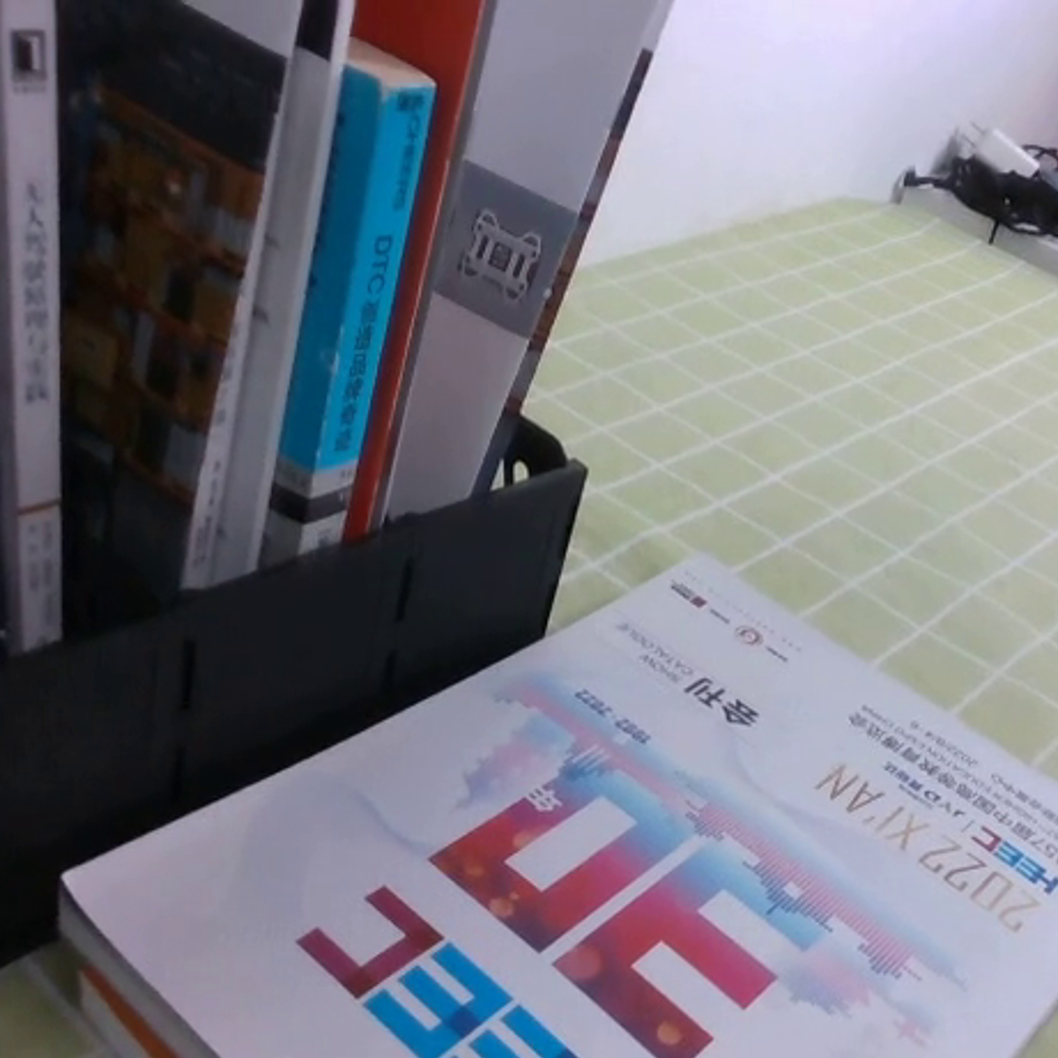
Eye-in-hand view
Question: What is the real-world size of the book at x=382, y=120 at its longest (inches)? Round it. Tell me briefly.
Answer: Around 6 inches long.

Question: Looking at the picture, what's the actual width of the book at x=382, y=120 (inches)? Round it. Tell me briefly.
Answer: Around 1 inch across.

